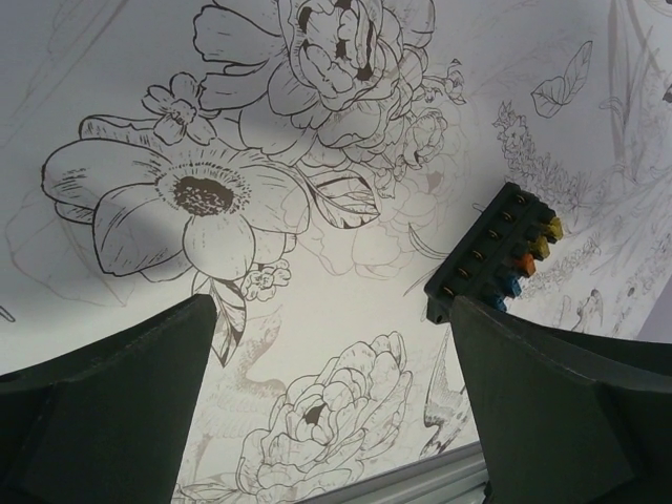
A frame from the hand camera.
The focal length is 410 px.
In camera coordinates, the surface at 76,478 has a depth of 74 mm.
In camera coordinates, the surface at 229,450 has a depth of 217 mm.
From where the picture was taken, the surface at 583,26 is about 257 mm away.
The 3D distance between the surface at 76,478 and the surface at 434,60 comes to 204 mm.
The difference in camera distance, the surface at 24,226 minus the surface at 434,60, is -70 mm.
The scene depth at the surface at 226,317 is 183 mm.
